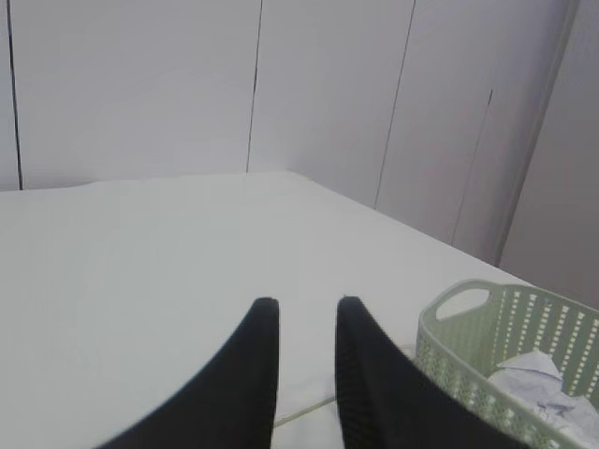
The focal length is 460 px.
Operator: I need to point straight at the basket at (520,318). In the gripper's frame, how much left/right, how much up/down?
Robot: 17.3 cm right, 14.2 cm down
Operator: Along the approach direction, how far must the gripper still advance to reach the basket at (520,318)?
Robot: 21.5 cm
